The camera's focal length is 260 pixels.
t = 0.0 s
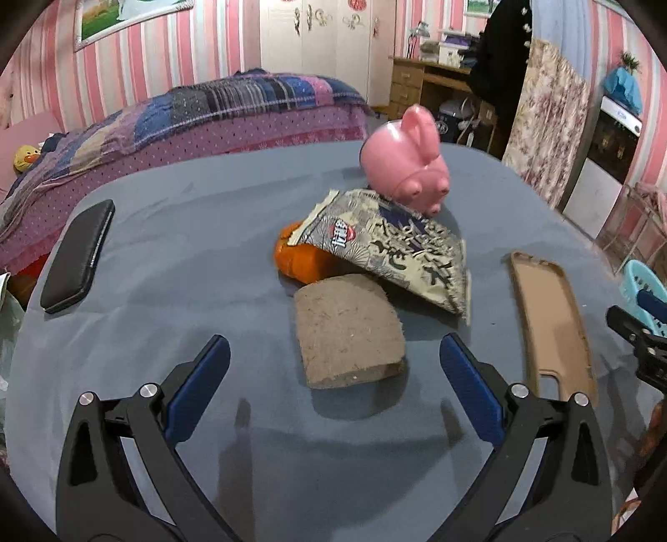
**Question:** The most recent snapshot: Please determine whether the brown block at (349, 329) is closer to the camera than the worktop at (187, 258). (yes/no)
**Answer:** yes

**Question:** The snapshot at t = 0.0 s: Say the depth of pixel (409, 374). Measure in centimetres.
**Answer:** 12.9 centimeters

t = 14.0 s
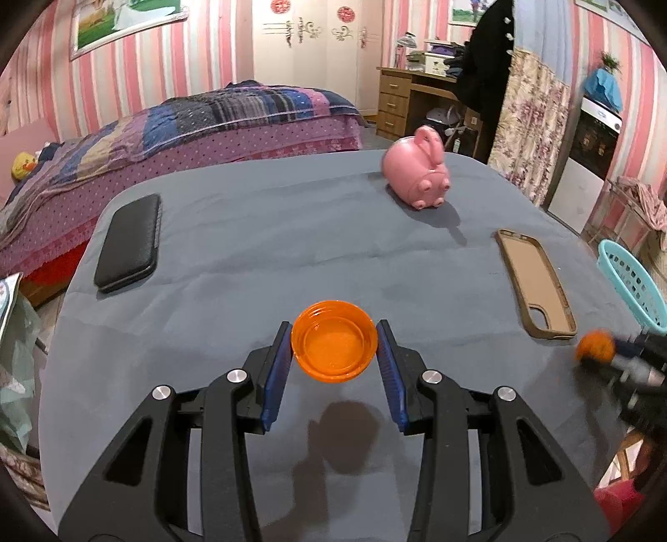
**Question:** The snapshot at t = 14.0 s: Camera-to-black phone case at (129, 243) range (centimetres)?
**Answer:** 21.5 centimeters

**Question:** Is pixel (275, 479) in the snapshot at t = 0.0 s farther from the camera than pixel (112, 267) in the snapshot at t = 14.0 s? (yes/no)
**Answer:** no

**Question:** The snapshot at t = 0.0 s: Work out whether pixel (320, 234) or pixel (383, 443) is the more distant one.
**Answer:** pixel (320, 234)

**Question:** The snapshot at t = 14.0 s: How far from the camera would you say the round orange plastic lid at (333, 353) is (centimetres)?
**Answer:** 10.9 centimeters

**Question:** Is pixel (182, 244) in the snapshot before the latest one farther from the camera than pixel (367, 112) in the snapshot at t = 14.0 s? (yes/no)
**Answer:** no

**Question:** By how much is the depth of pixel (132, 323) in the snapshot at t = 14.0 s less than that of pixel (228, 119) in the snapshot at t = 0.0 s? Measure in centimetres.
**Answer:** 64.0 centimeters

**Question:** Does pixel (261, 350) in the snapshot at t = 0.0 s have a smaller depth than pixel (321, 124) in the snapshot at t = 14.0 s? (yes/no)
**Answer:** yes

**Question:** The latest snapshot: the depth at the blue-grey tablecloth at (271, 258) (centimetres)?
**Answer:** 22.5 centimeters

